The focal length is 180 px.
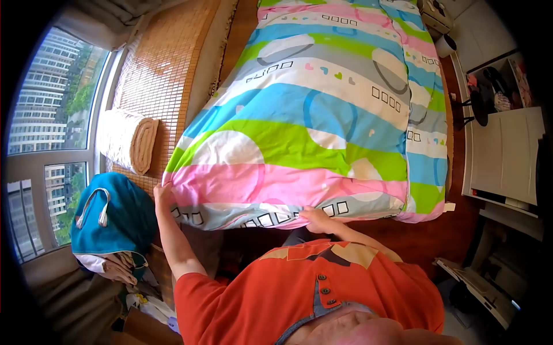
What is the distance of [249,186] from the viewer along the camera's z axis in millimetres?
633

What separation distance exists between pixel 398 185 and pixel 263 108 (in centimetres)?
66.1

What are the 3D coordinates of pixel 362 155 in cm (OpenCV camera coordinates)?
(34.2, -9.6, 66.7)

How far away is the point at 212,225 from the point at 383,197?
685 millimetres

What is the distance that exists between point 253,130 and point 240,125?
47 mm

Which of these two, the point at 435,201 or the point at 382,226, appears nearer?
the point at 435,201

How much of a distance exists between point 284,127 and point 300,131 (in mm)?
59

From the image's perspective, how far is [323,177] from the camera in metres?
0.63

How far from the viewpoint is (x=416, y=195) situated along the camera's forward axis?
0.66 metres

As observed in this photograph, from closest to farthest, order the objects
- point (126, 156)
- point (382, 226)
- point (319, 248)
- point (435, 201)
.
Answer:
point (319, 248) < point (126, 156) < point (435, 201) < point (382, 226)

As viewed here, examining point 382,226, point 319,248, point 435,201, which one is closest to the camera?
point 319,248

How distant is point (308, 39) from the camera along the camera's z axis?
0.66 m

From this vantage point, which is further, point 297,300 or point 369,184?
point 369,184

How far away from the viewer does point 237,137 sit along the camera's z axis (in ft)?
1.85

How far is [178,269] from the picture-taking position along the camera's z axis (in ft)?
1.13

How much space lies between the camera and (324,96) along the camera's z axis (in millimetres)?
556

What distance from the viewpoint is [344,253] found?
0.30 m

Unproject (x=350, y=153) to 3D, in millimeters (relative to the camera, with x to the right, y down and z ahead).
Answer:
(266, -96, 623)

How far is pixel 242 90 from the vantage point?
0.65 meters

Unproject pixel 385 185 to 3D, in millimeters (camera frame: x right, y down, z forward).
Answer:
(469, 27, 679)

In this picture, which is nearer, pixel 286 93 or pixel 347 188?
pixel 286 93

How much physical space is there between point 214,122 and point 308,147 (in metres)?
0.36

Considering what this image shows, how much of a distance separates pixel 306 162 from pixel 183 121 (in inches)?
19.83
